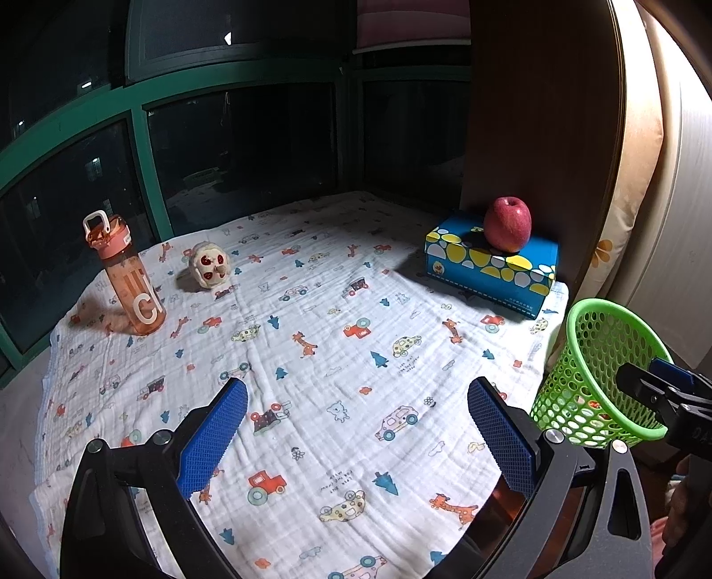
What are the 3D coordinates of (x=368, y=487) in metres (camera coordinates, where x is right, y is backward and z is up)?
(0.012, -0.219, -0.176)

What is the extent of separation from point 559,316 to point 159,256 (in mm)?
834

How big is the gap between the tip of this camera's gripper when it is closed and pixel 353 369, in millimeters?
212

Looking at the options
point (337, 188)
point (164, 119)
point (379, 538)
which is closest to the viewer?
point (379, 538)

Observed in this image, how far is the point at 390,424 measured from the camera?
0.28m

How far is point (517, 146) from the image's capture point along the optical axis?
0.38 meters

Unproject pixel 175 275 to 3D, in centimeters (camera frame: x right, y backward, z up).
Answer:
(-41.2, -53.2, 6.2)

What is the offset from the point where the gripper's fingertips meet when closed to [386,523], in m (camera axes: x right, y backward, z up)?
(0.028, -0.057, -0.164)

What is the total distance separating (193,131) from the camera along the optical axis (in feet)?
1.55

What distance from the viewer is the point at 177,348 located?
36.6 centimetres

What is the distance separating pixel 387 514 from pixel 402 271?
0.40 metres

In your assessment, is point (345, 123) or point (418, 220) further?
point (345, 123)

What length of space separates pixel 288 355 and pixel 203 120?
23.12 inches

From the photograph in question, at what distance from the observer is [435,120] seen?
1.922 feet

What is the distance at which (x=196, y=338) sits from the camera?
0.38 metres

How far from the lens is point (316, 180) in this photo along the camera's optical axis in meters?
0.80

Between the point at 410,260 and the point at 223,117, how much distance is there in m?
0.57

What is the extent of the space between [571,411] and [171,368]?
0.57m

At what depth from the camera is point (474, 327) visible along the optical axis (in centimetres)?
37.7

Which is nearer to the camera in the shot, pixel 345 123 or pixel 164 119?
pixel 164 119

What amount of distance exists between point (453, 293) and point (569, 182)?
30.6 cm

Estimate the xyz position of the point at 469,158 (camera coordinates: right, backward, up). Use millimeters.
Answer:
(232, -468, 293)

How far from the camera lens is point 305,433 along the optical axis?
270mm

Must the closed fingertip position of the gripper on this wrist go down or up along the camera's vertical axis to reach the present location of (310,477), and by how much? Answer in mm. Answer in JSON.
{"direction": "down", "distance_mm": 138}

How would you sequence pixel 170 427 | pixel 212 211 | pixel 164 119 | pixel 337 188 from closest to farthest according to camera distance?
pixel 170 427 < pixel 164 119 < pixel 212 211 < pixel 337 188

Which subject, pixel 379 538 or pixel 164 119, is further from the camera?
pixel 164 119

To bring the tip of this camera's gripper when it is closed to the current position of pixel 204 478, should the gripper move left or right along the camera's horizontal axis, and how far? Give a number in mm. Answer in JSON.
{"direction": "left", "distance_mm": 46}
